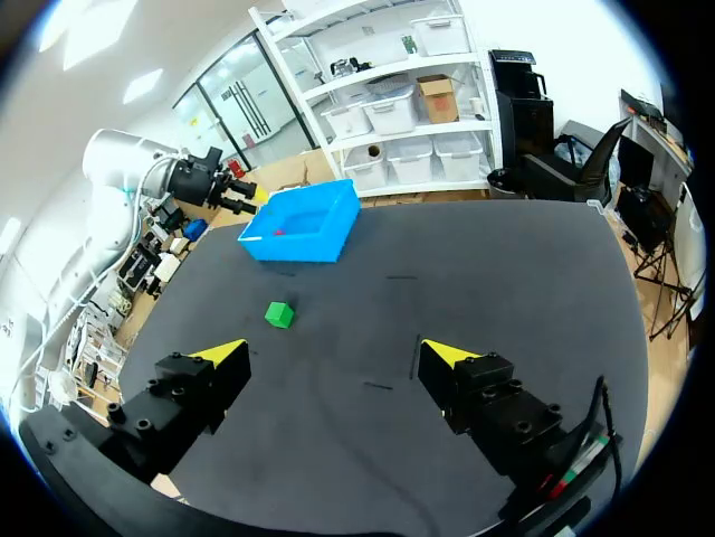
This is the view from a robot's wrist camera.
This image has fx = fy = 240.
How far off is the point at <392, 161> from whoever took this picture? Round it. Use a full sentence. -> The point at <392, 161> appears at a camera distance of 1.41 metres.
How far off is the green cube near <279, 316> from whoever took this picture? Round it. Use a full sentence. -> The green cube near <279, 316> appears at a camera distance of 0.34 metres.
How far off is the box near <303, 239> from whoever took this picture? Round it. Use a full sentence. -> The box near <303, 239> appears at a camera distance of 0.39 metres.
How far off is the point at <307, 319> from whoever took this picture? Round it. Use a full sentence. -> The point at <307, 319> appears at a camera distance of 0.36 metres.
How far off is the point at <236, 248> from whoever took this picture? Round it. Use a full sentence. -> The point at <236, 248> appears at a camera distance of 0.61 metres.
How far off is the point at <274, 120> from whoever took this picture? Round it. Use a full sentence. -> The point at <274, 120> appears at a camera distance of 3.18 metres.
